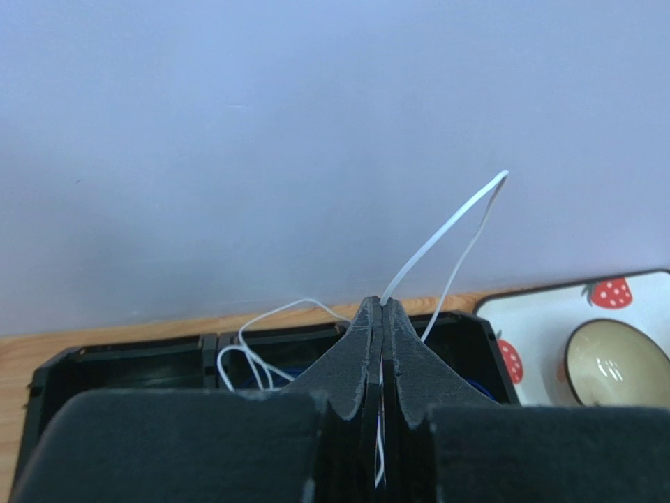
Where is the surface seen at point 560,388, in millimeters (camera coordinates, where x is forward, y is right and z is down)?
(417, 220, 134)

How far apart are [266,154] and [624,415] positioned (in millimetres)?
278

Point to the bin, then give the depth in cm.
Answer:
(121,356), 38.2 cm

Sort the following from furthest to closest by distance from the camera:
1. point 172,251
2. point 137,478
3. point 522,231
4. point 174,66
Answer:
point 522,231
point 172,251
point 174,66
point 137,478

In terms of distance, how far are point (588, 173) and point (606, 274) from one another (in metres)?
0.252

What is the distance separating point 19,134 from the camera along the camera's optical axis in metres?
0.253

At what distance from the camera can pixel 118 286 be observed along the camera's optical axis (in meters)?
0.388

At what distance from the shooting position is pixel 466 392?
2.85 inches

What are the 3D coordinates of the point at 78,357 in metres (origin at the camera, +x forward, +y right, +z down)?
(0.378, -0.201, 0.084)

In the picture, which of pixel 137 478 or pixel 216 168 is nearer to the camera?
pixel 137 478

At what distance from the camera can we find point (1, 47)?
0.708 ft

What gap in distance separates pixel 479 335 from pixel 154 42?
341mm

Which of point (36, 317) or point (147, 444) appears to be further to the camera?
point (36, 317)

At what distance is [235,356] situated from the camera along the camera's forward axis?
0.392 meters

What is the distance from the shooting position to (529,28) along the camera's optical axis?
0.241 metres

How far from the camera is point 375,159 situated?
31.0cm

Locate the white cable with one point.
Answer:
(437,236)

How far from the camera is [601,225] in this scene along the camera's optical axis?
44.2cm

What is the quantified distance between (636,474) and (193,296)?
41.8cm
